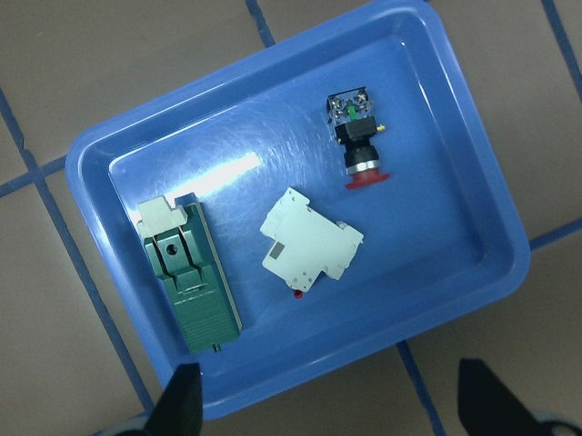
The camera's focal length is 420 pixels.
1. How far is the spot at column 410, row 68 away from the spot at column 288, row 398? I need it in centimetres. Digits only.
30
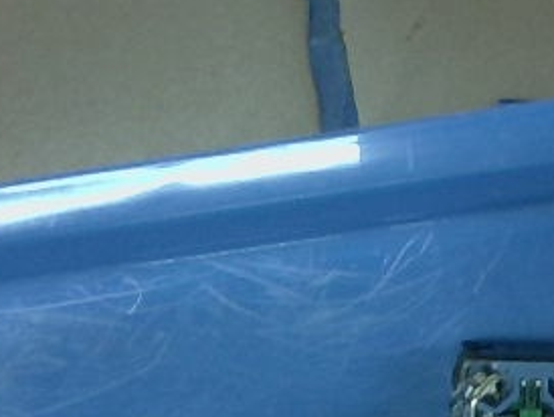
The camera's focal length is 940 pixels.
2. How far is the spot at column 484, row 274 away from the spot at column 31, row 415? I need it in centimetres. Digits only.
12
